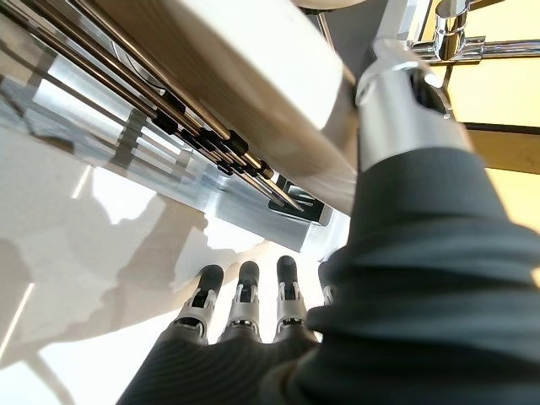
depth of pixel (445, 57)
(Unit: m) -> 0.426 m
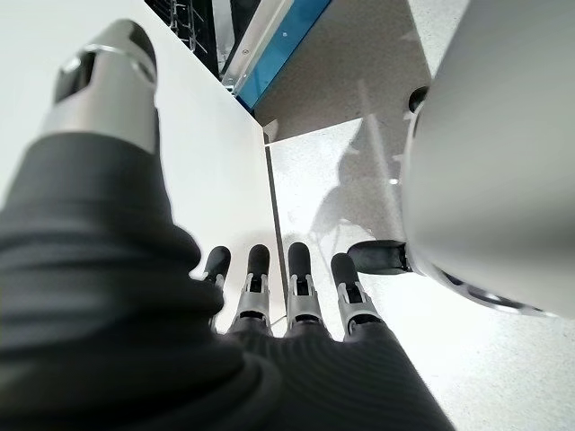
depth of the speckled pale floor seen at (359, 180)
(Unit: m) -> 0.588 m
